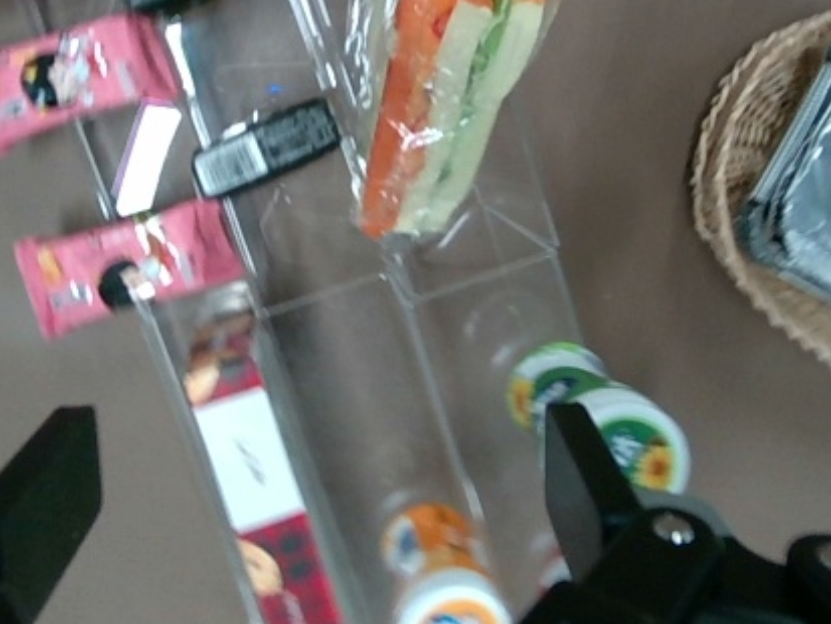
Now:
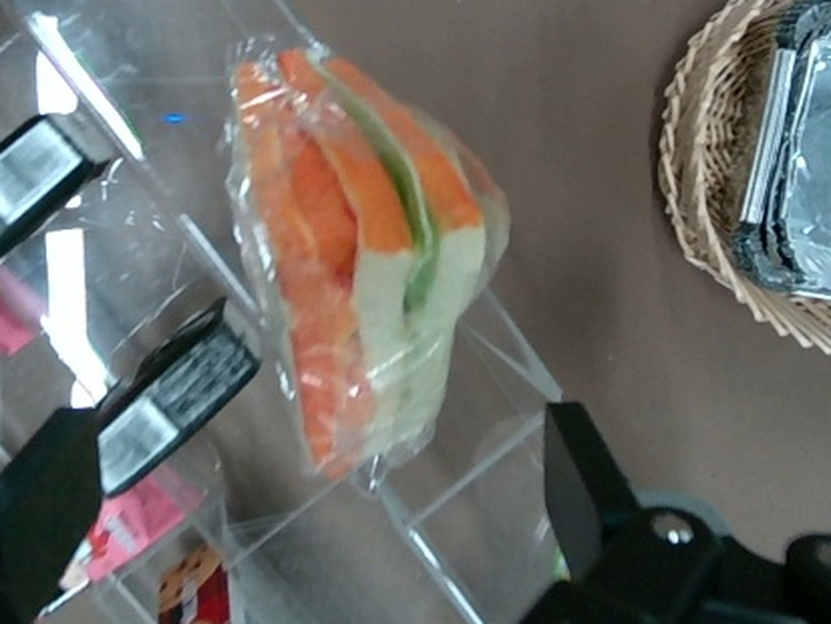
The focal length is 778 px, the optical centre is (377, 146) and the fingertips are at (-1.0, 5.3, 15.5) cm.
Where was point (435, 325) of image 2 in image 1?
[487, 93]
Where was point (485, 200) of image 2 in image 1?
out of view
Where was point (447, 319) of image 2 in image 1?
[496, 92]
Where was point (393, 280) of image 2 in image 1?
[472, 33]
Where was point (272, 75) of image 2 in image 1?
out of view
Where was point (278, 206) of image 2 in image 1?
out of view
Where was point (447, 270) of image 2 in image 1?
[511, 32]
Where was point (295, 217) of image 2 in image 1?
out of view
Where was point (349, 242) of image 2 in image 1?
[450, 2]
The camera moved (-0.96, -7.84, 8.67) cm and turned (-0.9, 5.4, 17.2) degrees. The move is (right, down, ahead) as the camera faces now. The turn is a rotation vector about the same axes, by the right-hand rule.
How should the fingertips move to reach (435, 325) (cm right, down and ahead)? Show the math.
In image 1: (487, 93)
Lens distortion: small
Corrected for the turn = (487, 93) rotated by (0.9, -5.4, -17.2) degrees = (392, 62)
Parallax in y = 62 - 325 = -263 px
Pixels from centre = 62 - 146 = -84 px
Depth = (focal length * move down - pixels from centre * move ahead) / parallax = (778 * (-7.84) - (-84) * 8.67) / (-263) = (-6099.52 - (-728.28)) / (-263) = -5371.24 / (-263) = 20.4 cm
Right of the camera = (x - centre x) * depth / focal length = (435 - 377) * 20.4 / 778 = 1.5 cm
Down from the camera = (y - centre y) * depth / focal length = (325 - 146) * 20.4 / 778 = 4.7 cm
From the fingertips = (right, down, depth) - fingertips = (1.5, 4.7, 20.4) - (-1.0, 5.3, 15.5) = (2.5, -0.6, 4.9) cm
Would closing now pinch that exact spot? no
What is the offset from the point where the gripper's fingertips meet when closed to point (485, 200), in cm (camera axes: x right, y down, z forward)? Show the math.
In image 1: out of view, so can't triangulate
Depth by eye: about 17.9 cm
Right of the camera = (x - centre x) * depth / focal length = (485 - 377) * 17.9 / 778 = 2.5 cm
Down from the camera = (y - centre y) * depth / focal length = (200 - 146) * 17.9 / 778 = 1.2 cm
From the fingertips = (right, down, depth) - fingertips = (2.5, 1.2, 17.9) - (-1.0, 5.3, 15.5) = (3.5, -4.1, 2.4) cm
Would closing now pinch that exact spot? no
